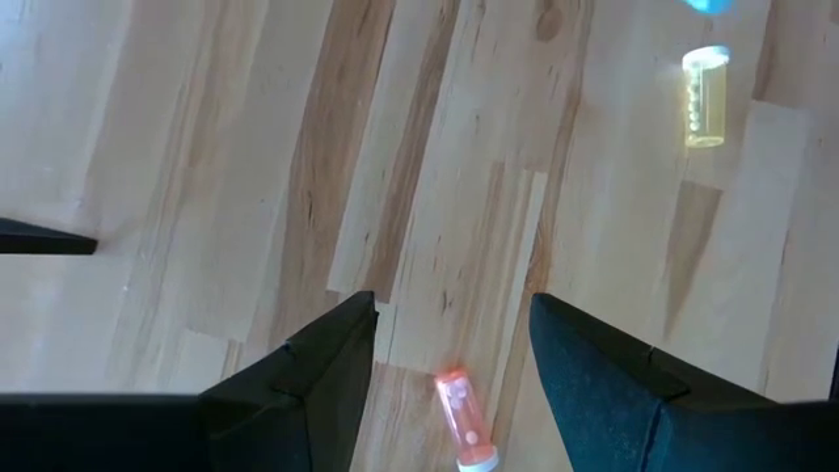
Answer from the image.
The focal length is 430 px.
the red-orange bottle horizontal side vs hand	Right
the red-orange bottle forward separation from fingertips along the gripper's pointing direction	13.2 centimeters
